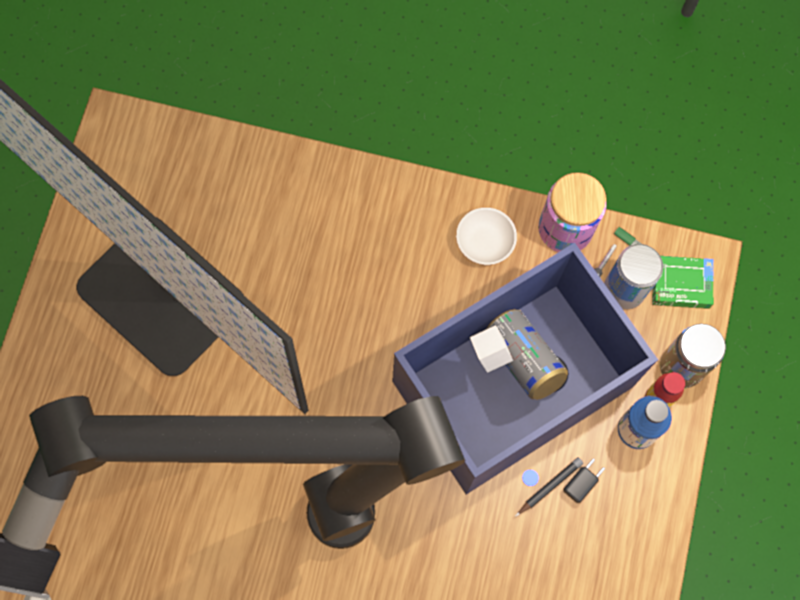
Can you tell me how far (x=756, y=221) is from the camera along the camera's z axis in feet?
8.839

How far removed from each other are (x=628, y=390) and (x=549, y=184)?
930mm

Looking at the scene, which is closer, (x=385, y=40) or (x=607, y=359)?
(x=607, y=359)

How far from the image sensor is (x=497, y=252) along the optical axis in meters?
1.918

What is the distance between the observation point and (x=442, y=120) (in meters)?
2.746

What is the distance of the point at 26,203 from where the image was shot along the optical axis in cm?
266.8

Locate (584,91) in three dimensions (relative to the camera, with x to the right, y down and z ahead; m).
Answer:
(0.410, -0.463, 2.774)

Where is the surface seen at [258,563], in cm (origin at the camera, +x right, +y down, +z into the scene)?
(-20.1, 37.5, 177.9)

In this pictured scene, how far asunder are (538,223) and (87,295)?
695 millimetres

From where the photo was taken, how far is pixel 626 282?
5.879ft

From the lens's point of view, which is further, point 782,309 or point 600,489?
point 782,309

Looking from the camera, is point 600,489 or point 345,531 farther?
point 600,489

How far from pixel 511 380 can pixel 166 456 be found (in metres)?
0.587

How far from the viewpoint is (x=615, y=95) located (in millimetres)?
2773

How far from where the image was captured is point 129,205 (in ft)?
4.593

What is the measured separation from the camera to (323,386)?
1.856m

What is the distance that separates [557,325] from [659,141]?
995 millimetres
